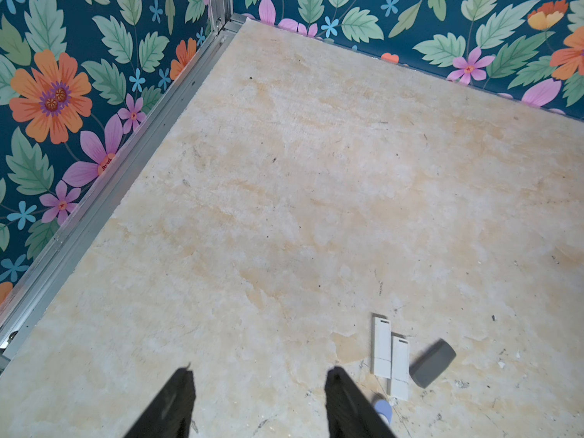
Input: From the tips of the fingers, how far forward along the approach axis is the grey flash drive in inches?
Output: 4.8 inches
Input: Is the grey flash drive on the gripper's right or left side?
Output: Right
